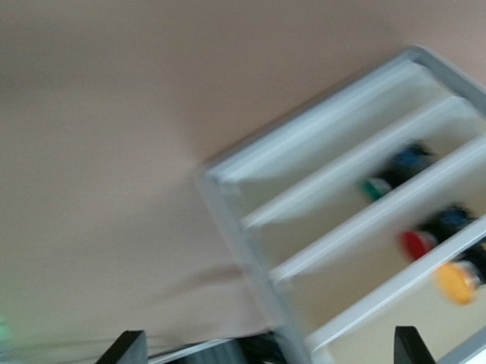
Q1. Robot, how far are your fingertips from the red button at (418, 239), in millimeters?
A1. 240 mm

